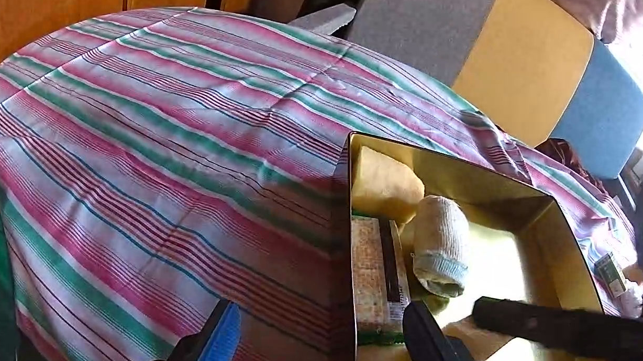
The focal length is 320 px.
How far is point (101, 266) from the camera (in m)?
0.184
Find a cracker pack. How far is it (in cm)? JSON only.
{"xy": [373, 271], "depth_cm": 22.1}
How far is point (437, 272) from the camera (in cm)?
21.5
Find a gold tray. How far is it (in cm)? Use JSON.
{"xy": [573, 241], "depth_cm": 27.7}
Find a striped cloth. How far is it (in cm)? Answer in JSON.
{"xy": [159, 146], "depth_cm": 27.1}
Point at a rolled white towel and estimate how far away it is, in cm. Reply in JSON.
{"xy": [440, 244], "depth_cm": 22.4}
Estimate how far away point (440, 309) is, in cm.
24.0
